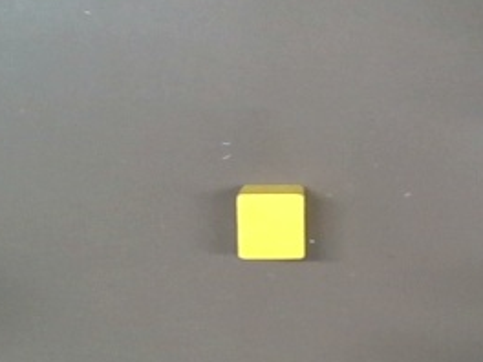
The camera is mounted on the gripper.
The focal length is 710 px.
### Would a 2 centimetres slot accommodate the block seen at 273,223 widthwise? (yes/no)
No

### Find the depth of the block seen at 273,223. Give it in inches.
20.9 inches

